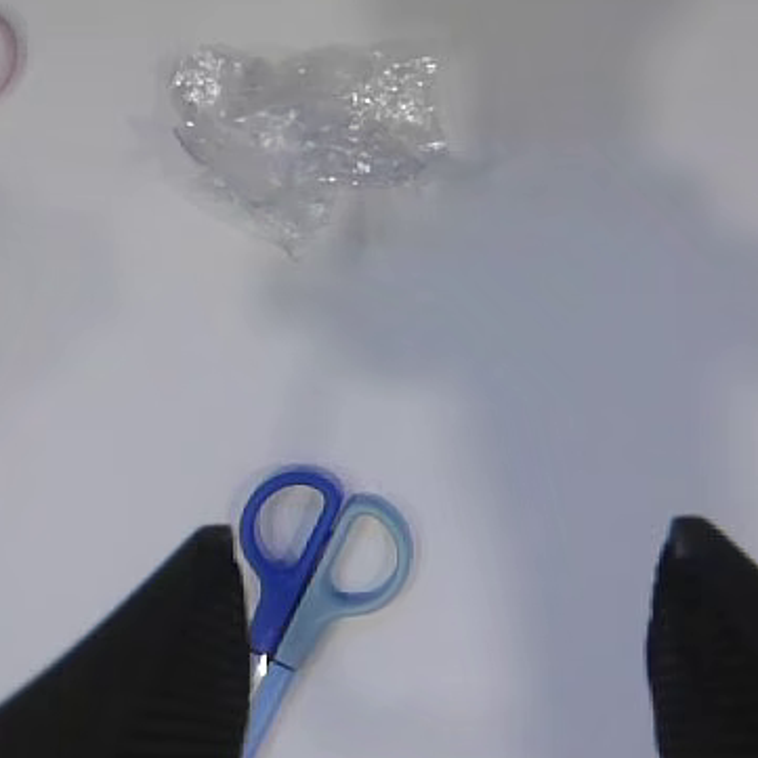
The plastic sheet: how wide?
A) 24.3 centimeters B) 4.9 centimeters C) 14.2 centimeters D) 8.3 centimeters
D
